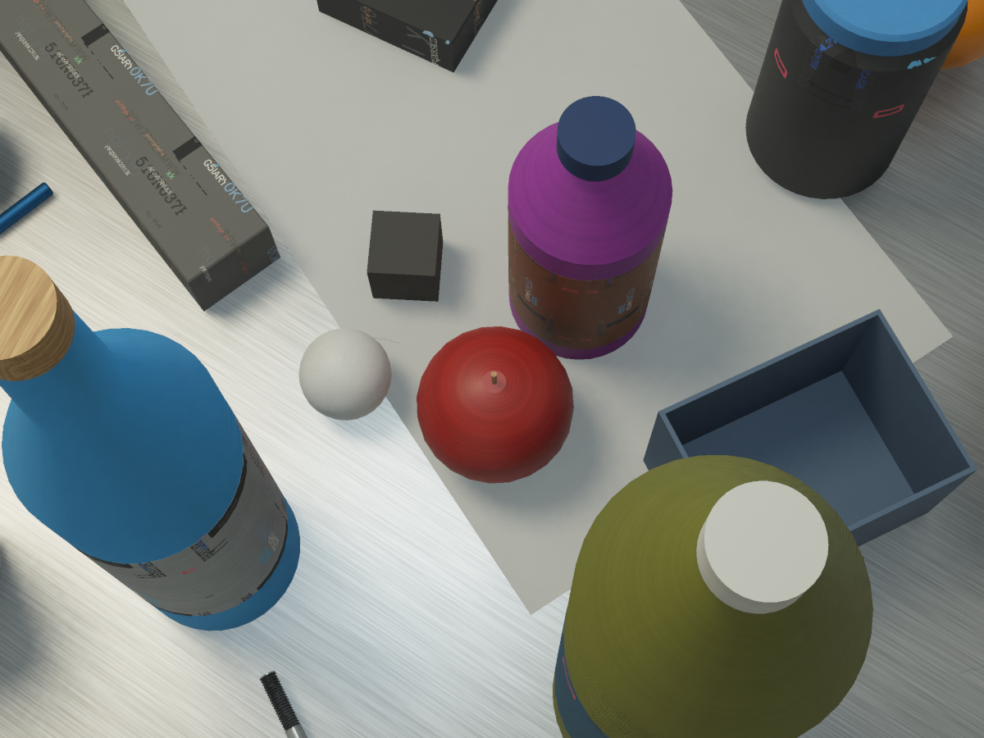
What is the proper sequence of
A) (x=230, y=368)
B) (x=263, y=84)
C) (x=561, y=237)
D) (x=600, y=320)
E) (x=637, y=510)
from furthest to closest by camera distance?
(x=263, y=84) → (x=230, y=368) → (x=600, y=320) → (x=561, y=237) → (x=637, y=510)

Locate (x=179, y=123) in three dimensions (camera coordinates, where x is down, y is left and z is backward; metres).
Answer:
(-0.119, 0.151, -0.700)

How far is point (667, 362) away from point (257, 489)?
22.8 centimetres

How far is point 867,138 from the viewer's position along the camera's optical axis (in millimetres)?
658

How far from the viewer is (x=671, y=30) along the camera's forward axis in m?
0.76

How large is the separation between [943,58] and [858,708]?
285 mm

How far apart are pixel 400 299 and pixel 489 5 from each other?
0.17 m

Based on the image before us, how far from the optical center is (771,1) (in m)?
0.76

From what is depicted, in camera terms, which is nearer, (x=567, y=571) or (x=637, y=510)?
(x=637, y=510)

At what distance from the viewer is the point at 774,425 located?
682mm

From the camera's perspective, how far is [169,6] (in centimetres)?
76.5

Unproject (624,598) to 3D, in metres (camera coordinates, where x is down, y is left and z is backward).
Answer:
(0.063, -0.037, -0.401)

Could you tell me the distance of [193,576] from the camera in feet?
1.81

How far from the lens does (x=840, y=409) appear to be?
684 mm

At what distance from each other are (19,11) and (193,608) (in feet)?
1.06

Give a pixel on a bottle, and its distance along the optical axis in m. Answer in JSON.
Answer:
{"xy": [712, 608], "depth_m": 0.372}

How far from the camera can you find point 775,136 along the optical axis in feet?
2.26

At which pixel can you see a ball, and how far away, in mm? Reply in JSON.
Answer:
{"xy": [345, 374], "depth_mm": 652}
